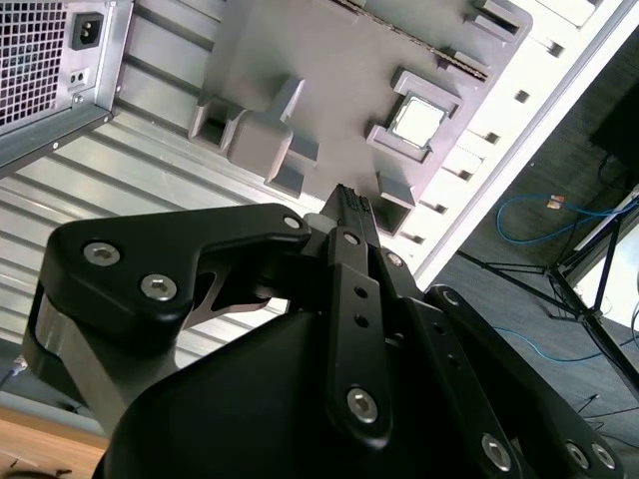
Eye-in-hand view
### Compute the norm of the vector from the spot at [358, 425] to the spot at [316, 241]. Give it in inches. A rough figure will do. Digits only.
3

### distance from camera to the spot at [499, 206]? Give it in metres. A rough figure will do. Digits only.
1.32

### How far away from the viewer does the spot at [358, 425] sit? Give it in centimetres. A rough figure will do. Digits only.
6

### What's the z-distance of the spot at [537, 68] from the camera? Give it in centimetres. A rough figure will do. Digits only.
32

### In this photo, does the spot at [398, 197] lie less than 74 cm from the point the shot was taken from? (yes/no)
yes

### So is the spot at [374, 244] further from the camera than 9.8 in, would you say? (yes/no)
no

